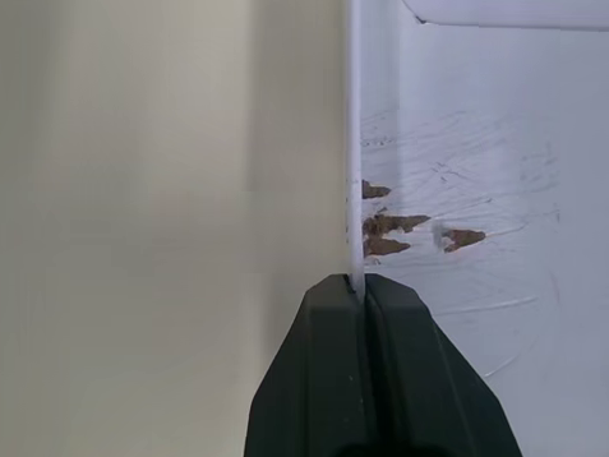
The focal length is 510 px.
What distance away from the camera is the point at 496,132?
117 mm

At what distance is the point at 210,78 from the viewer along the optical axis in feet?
0.37

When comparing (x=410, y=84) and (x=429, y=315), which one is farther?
(x=410, y=84)

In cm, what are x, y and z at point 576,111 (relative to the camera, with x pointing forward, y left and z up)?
(11.9, -6.4, 2.8)

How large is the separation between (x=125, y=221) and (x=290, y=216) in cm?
3.6

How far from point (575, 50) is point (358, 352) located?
0.316 feet

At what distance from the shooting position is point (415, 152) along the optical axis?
0.373ft

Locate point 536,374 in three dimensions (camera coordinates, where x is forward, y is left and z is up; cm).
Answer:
(11.0, -5.2, -3.3)

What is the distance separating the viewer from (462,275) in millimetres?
112

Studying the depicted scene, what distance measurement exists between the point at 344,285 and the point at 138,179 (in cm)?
5.4

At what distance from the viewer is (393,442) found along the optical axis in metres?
0.06

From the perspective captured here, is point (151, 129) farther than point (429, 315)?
Yes

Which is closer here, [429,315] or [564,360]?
[429,315]

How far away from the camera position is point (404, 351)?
68 mm

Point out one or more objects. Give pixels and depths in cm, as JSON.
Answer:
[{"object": "lid", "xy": [520, 202], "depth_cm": 11.5}]

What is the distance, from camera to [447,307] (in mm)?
111

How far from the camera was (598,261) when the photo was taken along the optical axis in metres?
0.12
